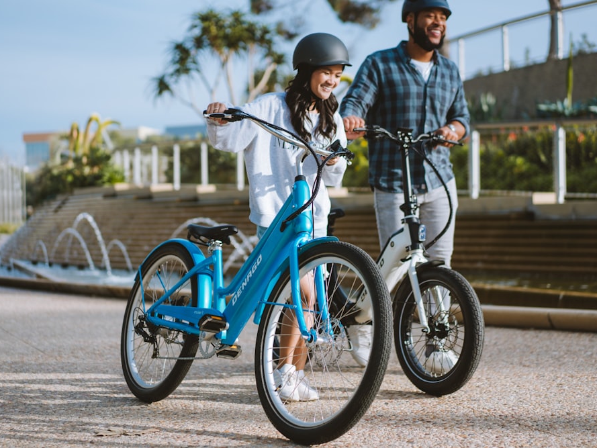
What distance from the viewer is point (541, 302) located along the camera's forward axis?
20.8 ft

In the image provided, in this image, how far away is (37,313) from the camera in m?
7.21

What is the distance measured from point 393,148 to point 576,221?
5525 millimetres

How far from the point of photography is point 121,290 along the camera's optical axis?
8.40 metres

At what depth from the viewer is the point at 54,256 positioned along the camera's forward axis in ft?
52.0

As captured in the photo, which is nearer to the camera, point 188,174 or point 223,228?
point 223,228

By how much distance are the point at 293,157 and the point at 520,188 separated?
9.49 m

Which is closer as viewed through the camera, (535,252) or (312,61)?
(312,61)

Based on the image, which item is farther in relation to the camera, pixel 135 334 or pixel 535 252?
pixel 535 252

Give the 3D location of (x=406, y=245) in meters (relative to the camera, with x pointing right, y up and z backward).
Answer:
(0.54, -0.11, -3.89)

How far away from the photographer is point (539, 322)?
5.85m

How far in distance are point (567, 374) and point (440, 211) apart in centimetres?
111

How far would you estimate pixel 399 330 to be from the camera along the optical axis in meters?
3.99

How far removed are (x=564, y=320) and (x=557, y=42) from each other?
13747 mm

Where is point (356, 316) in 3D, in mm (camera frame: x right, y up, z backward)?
(263, -417, -3524)

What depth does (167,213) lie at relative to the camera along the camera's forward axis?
15330mm

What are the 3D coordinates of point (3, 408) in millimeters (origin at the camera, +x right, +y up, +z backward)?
(-1325, -827, -3513)

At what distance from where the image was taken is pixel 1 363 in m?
4.63

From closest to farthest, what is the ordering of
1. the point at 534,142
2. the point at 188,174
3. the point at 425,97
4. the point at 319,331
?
1. the point at 319,331
2. the point at 425,97
3. the point at 534,142
4. the point at 188,174

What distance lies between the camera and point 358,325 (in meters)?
3.64

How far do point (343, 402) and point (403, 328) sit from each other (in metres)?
0.70

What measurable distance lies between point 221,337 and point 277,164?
87 centimetres

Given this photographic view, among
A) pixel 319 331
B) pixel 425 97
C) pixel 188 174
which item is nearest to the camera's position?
pixel 319 331
